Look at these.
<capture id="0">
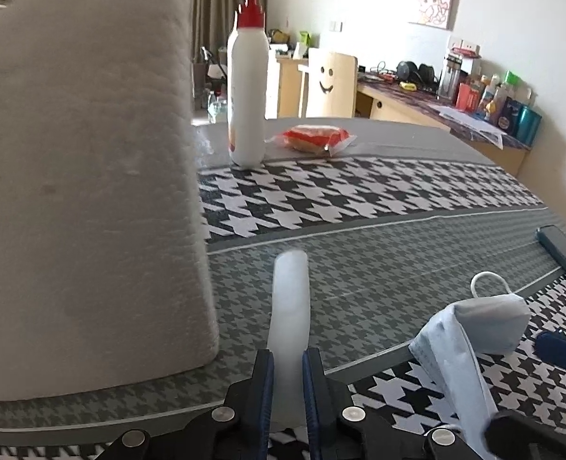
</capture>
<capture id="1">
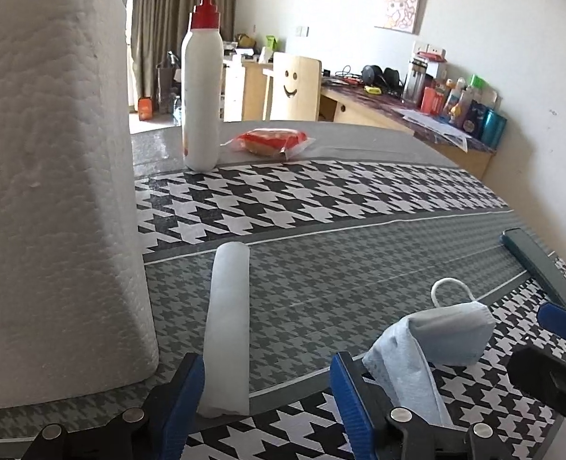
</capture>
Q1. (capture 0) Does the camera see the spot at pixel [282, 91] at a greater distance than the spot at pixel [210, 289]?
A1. Yep

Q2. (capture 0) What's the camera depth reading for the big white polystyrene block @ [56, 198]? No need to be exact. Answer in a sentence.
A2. From where the picture was taken, the big white polystyrene block @ [56, 198] is about 6 cm away.

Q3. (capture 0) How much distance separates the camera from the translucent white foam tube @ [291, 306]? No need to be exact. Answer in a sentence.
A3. Measured from the camera, the translucent white foam tube @ [291, 306] is 15 cm away.

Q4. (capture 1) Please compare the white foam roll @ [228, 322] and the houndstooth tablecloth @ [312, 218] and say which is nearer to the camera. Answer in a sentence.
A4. Of the white foam roll @ [228, 322] and the houndstooth tablecloth @ [312, 218], the one in front from the camera's view is the white foam roll.

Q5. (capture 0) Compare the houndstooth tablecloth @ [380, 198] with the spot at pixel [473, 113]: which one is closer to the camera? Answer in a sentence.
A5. Comparing the houndstooth tablecloth @ [380, 198] with the spot at pixel [473, 113], the nearer to the camera is the houndstooth tablecloth @ [380, 198].

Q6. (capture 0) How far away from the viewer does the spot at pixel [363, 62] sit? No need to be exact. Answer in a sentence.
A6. Measured from the camera, the spot at pixel [363, 62] is 167 cm away.

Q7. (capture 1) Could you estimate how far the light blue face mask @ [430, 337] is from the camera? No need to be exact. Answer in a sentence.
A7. From the lens, the light blue face mask @ [430, 337] is about 12 cm away.

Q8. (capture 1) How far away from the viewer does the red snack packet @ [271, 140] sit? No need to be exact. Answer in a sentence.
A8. The camera sees the red snack packet @ [271, 140] at a depth of 32 cm.

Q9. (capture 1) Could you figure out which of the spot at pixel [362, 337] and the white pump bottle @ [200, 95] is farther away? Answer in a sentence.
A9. Of the pair the spot at pixel [362, 337] and the white pump bottle @ [200, 95], the one farther out is the white pump bottle @ [200, 95].

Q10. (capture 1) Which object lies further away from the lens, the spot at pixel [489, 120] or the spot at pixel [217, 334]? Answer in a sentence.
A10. Seen from the camera, of the spot at pixel [489, 120] and the spot at pixel [217, 334] the further one is the spot at pixel [489, 120].

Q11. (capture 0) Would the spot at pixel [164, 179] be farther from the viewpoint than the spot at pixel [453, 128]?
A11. Nope

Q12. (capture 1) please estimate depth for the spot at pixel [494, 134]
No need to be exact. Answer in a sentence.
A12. The spot at pixel [494, 134] lies at roughly 86 cm from the camera.

